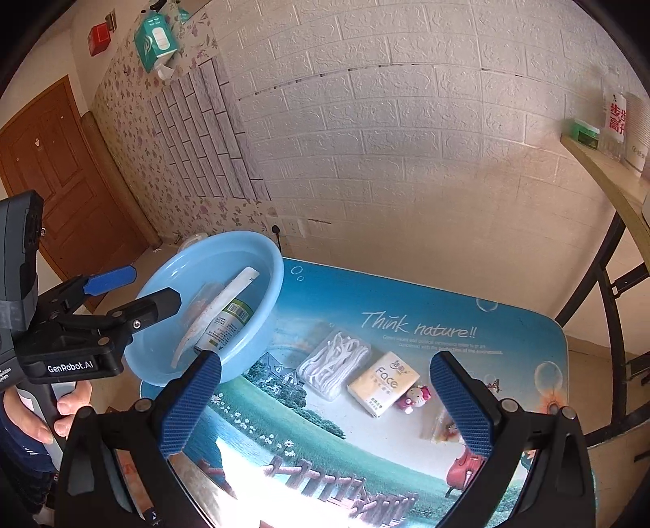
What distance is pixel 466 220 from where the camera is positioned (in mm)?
599

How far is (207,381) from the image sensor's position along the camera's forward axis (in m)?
0.087

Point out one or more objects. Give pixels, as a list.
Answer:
- clear packet (442, 426)

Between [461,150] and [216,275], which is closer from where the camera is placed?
[216,275]

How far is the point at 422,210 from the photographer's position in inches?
25.79

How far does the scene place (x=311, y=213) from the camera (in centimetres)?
88.3

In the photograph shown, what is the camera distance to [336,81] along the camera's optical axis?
0.481 meters

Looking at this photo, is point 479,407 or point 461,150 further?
point 461,150

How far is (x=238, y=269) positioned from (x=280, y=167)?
1.756 feet

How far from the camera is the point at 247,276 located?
0.364 meters

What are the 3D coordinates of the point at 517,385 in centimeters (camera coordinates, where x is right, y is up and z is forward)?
(23.6, -13.2, 21.5)

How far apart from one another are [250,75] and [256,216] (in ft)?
2.024

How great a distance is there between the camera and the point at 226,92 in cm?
61.8

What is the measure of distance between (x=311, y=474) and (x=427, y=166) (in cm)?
66.1

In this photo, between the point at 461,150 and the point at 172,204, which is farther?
the point at 172,204

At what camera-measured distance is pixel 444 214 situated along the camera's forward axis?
626 millimetres

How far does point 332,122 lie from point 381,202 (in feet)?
0.901

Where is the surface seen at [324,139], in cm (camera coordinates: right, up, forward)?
(-0.3, 39.7, 63.3)
